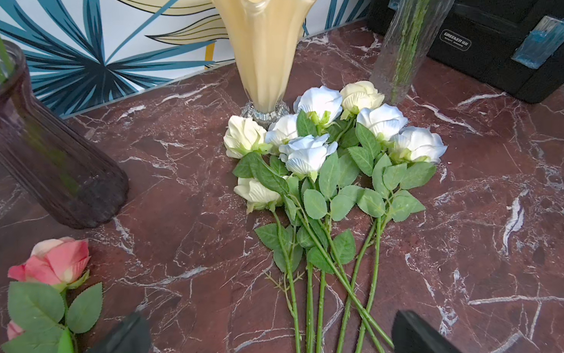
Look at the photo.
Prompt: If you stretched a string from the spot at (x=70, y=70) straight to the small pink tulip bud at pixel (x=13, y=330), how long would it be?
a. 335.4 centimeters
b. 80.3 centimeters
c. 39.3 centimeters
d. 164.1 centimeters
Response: c

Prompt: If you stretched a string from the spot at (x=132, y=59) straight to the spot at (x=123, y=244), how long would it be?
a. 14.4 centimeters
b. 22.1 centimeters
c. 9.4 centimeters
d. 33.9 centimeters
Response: d

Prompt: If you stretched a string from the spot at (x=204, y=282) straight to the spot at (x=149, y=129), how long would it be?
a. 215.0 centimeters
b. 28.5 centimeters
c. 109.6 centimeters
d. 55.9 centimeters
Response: b

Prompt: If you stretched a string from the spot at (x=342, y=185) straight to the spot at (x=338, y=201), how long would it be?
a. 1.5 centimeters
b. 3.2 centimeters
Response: b

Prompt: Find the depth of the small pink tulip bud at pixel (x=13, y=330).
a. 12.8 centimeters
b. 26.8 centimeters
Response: b

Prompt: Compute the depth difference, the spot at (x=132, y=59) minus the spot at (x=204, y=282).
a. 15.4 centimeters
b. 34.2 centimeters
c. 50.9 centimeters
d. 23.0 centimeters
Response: a

